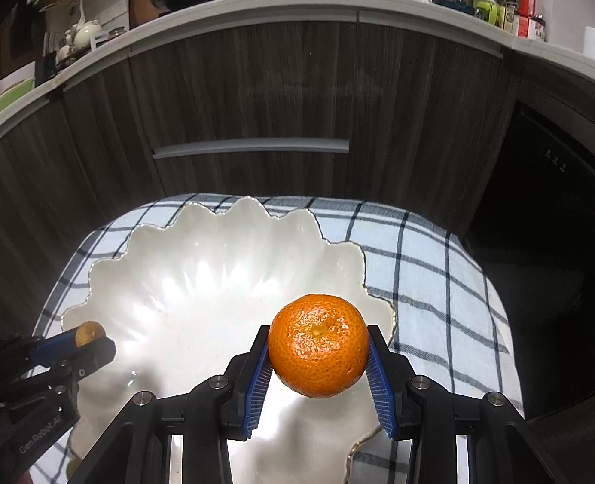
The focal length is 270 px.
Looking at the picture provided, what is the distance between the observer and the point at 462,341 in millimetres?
200

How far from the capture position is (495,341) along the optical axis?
19.0 cm

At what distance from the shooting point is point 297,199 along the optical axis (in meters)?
0.36

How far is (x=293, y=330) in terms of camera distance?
0.314ft

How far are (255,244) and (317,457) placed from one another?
19.7 cm

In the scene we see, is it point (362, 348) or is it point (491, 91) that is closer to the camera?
point (362, 348)

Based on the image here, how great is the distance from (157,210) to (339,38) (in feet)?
1.64

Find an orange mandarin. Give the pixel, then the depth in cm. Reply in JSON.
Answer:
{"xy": [317, 345], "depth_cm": 9.0}

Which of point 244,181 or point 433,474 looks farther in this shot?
point 244,181

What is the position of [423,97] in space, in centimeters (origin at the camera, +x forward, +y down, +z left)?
(50.5, -34.8, -28.6)

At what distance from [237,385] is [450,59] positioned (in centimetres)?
67.9

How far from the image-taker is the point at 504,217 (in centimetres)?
50.5

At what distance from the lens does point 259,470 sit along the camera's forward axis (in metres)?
0.13

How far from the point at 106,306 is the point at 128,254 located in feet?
0.19

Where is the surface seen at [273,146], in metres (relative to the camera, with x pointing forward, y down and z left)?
(0.659, -0.249, 0.066)

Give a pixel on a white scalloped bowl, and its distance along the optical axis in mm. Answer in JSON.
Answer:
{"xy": [178, 283], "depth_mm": 258}

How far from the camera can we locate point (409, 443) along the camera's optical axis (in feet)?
0.48

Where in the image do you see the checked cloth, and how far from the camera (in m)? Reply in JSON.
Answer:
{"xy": [435, 274], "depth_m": 0.257}

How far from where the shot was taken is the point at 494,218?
556 mm
